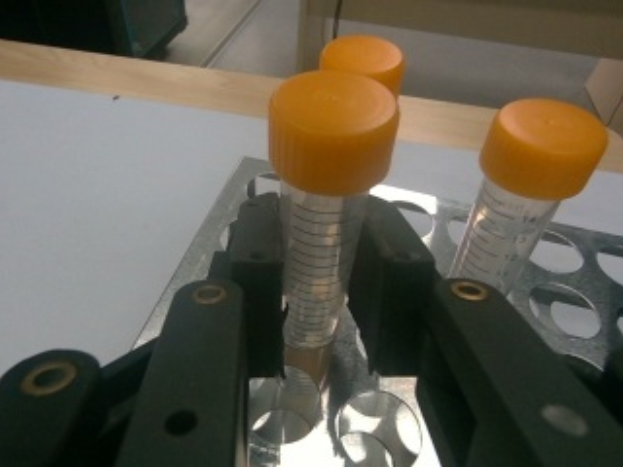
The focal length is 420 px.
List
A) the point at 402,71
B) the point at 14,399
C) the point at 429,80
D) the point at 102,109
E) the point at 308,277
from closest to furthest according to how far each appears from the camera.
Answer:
the point at 14,399 < the point at 308,277 < the point at 402,71 < the point at 102,109 < the point at 429,80

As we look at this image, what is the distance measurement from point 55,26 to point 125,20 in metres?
0.238

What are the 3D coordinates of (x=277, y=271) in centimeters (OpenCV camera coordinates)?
(-0.6, 0.7, 7.4)

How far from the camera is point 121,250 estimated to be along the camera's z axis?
0.217m

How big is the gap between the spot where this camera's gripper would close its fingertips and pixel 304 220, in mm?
44

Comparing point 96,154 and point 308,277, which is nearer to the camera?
point 308,277

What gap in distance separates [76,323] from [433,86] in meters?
1.840

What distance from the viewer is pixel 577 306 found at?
0.127 meters

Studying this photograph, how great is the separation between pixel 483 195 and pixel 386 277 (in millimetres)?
37

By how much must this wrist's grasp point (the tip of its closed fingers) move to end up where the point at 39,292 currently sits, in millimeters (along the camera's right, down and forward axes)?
(-132, 22, 82)

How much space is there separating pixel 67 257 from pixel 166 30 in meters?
1.745

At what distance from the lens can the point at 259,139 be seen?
0.294m

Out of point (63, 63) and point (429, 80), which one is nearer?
point (63, 63)

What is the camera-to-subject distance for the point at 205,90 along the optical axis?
0.372 m

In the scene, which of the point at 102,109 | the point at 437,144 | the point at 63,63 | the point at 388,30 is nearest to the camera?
the point at 102,109

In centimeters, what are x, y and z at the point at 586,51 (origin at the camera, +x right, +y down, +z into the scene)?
(79.7, -52.8, 127.4)

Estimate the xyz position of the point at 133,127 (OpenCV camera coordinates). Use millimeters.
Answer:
(-126, -75, 291)

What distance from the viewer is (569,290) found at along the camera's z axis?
0.130m

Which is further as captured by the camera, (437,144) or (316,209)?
(437,144)

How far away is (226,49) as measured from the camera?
1.885m

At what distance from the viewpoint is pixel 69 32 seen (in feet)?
4.029

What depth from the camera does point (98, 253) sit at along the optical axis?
214mm

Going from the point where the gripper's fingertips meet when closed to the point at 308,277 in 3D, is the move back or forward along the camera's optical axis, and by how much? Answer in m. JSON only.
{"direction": "back", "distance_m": 0.032}

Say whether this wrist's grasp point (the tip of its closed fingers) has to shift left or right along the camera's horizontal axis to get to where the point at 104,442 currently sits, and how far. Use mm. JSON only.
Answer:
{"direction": "left", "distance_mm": 30}

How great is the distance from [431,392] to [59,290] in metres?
0.187

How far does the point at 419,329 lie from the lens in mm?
81
